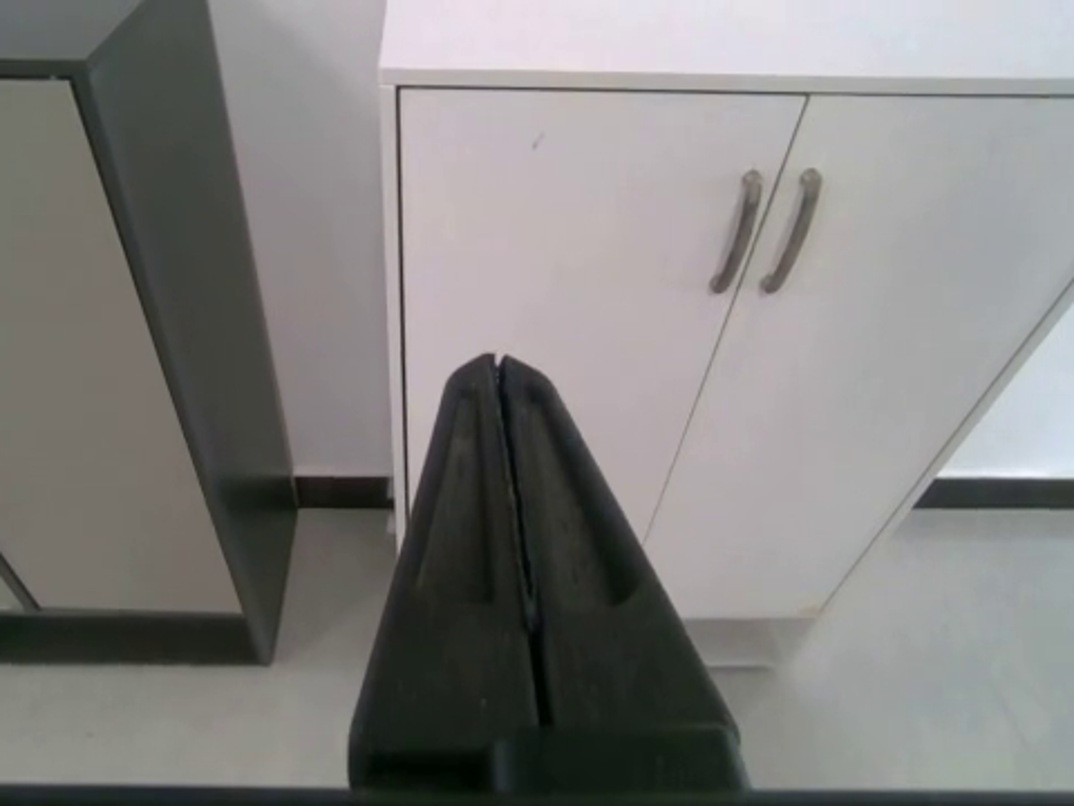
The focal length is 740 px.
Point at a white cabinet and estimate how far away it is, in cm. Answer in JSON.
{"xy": [710, 314], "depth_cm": 52.7}
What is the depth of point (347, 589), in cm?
100.7
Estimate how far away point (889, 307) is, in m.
0.521
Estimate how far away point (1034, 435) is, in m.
1.070
